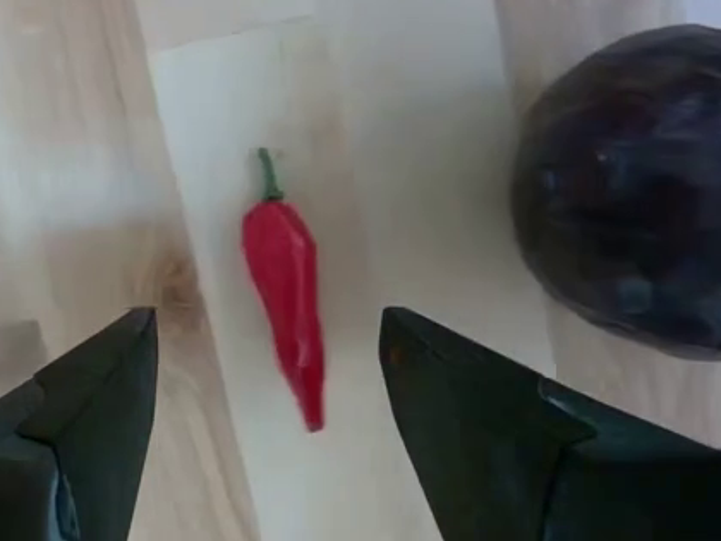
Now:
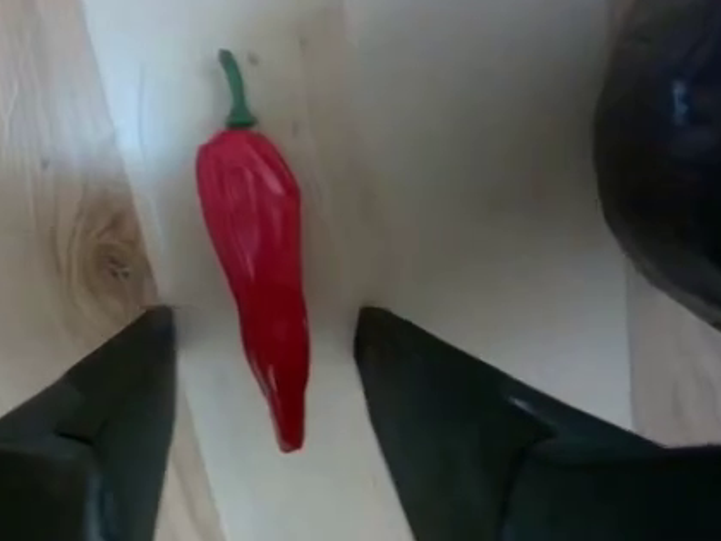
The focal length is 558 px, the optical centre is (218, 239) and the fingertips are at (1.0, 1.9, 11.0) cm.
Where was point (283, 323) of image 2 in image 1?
[305, 337]
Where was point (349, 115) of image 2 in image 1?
[346, 190]
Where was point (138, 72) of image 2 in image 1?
[198, 159]
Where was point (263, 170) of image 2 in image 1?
[290, 230]
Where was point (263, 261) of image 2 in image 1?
[290, 295]
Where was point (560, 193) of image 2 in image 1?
[493, 242]
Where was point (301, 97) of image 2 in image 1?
[313, 178]
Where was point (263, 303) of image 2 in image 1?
[290, 324]
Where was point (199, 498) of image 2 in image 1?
[234, 475]
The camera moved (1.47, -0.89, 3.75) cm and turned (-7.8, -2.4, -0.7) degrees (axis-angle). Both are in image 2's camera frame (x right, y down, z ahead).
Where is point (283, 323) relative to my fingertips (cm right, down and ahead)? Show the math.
In image 1: (305, 337)
Lens distortion: small
Without the rotation = (305, 337) rotated by (7.8, 2.4, 0.7) degrees = (327, 262)
Disparity in y = 262 - 323 = -61 px
Pixels from centre = 262 - 239 = 23 px
Depth = (focal length * move down - pixels from centre * move ahead) / disparity = (558 * (-0.89) - 23 * 3.75) / (-61) = (-496.62 - 86.25) / (-61) = -582.87 / (-61) = 9.6 cm
Right of the camera = (x - centre x) * depth / focal length = (283 - 218) * 9.6 / 558 = 1.1 cm
Down from the camera = (y - centre y) * depth / focal length = (323 - 239) * 9.6 / 558 = 1.4 cm
From the fingertips = (right, down, depth) - fingertips = (1.1, 1.4, 9.6) - (1.0, 1.9, 11.0) = (0.1, -0.5, -1.4) cm
Between the fingers? yes
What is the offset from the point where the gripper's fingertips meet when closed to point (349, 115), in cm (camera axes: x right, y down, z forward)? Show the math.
In image 1: (346, 190)
Lens distortion: small
Without the rotation = (346, 190) rotated by (7.8, 2.4, 0.7) degrees = (375, 113)
Disparity in x = 375 - 349 = 26 px
Pixels from centre = 375 - 218 = 157 px
Depth = (focal length * move right - pixels from centre * move ahead) / disparity = (558 * 1.47 - 157 * 3.75) / 26 = (820.26 - 588.75) / 26 = 231.51 / 26 = 8.9 cm
Right of the camera = (x - centre x) * depth / focal length = (349 - 218) * 8.9 / 558 = 2.1 cm
Down from the camera = (y - centre y) * depth / focal length = (115 - 239) * 8.9 / 558 = -2.0 cm
From the fingertips = (right, down, depth) - fingertips = (2.1, -2.0, 8.9) - (1.0, 1.9, 11.0) = (1.1, -3.9, -2.1) cm
Between the fingers? no
